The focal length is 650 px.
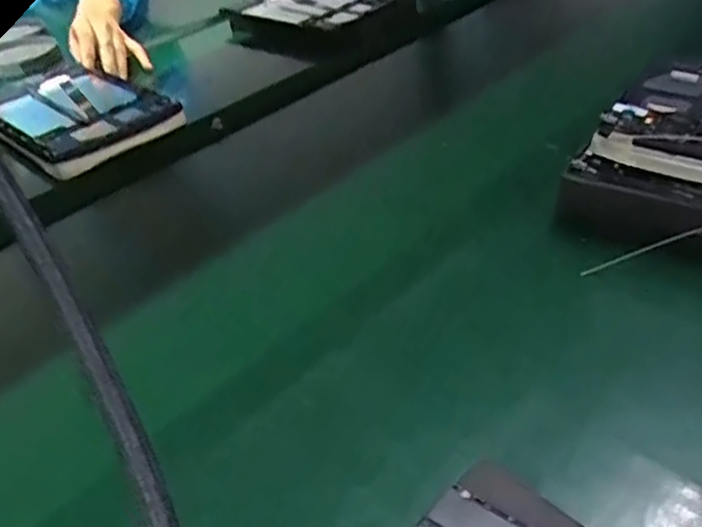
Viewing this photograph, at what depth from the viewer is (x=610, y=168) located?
46.3 centimetres

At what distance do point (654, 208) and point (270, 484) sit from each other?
12.38 inches

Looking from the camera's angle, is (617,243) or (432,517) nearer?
(432,517)

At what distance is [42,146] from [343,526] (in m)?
0.520

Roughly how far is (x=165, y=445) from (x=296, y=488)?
7.8 cm

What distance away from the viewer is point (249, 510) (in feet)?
1.132

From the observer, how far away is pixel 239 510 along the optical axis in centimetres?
34.5

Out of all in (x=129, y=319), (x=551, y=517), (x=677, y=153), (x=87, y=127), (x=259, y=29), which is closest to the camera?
(x=551, y=517)

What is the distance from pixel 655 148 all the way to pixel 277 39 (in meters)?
0.633

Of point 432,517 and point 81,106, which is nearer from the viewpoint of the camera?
point 432,517

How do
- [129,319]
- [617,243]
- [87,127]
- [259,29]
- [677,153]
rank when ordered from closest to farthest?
1. [677,153]
2. [617,243]
3. [87,127]
4. [259,29]
5. [129,319]

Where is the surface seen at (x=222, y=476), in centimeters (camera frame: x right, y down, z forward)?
(-7.0, 11.7, 35.7)

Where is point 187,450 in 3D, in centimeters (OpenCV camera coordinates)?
(-9.1, 10.4, 36.4)

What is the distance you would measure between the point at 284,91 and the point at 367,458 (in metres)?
0.719

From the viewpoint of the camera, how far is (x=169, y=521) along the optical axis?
0.378 ft

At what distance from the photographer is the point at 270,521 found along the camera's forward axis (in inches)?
13.40

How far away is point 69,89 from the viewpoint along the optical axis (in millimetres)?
791

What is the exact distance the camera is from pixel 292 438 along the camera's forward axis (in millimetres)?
368

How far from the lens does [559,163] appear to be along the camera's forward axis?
587 millimetres

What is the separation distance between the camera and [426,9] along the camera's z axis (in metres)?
1.374

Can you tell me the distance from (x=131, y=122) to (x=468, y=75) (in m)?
0.857

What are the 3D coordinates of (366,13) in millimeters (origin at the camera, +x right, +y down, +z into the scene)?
(21, -340, 900)

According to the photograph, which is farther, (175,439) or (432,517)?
(175,439)
